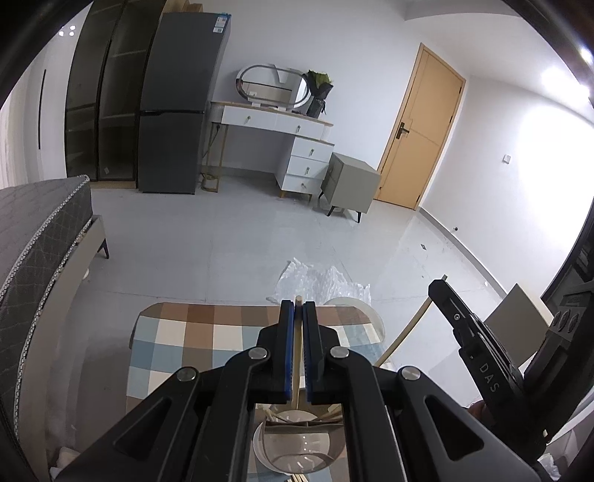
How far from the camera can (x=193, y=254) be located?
1114mm

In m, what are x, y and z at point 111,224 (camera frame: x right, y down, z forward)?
(-1.152, -0.176, 1.071)

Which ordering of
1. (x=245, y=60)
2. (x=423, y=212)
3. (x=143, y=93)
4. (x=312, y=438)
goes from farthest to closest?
1. (x=423, y=212)
2. (x=245, y=60)
3. (x=143, y=93)
4. (x=312, y=438)

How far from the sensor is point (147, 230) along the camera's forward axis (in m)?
1.145

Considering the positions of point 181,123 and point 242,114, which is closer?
point 181,123

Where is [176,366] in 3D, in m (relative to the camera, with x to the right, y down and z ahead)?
(-0.229, 0.216, 0.354)

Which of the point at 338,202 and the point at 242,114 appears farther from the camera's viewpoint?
the point at 338,202

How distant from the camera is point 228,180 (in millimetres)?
1960

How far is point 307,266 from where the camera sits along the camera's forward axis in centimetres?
126.5

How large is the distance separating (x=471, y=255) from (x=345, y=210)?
1636 mm

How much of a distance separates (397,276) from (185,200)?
1.601 meters

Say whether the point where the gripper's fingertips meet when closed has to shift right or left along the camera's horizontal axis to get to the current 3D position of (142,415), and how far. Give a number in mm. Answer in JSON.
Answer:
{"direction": "left", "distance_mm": 45}

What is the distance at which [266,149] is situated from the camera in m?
2.026

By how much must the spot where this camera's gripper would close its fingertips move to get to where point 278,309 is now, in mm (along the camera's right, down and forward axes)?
(-43, 104, 414)

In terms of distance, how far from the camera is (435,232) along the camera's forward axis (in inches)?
98.38

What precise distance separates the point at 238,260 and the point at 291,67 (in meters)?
1.715

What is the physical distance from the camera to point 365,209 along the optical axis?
187.2cm

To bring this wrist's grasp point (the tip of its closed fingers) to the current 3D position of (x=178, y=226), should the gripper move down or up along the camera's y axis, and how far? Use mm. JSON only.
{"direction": "up", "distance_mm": 193}

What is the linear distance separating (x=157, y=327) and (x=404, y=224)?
2.461m

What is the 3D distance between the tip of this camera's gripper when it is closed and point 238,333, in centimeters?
37.8

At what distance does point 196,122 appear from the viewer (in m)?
1.246

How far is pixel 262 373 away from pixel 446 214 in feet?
10.382

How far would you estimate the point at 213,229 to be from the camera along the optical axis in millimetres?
1327

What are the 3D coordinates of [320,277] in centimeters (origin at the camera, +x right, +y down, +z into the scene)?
(12.4, 12.7, 118.9)

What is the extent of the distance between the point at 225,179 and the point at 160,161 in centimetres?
69.4

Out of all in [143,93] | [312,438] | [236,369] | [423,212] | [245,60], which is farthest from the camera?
[423,212]

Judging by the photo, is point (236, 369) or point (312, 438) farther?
point (312, 438)
